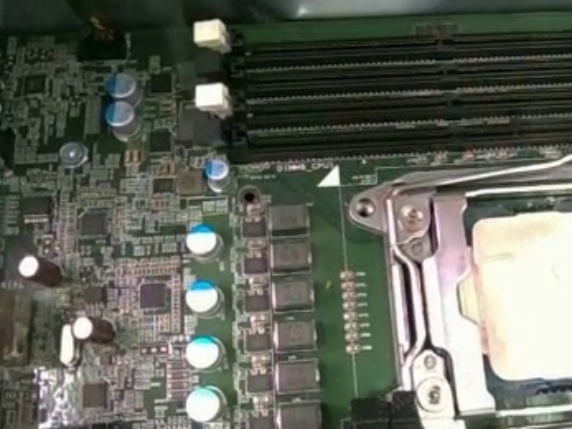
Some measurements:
[request] Measure the straight-line distance from the silvery cpu cover at (432,291) to pixel (529,274). Answer in mm.
[reply] 26 millimetres
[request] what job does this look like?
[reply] Looks like work on or inspection of a computer motherboard.
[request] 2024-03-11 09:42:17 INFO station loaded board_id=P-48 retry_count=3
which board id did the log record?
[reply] P-48
[request] depth from camera for pixel (447,0)
Answer in mm.
[reply] 198 millimetres
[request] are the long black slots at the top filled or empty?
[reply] They look empty.
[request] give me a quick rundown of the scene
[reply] Close view of a green circuit board packed with small components. A metal-framed processor socket sits on the right, with long black slots running across the top. Round capacitors and a column of square grey parts fill the middle and left.
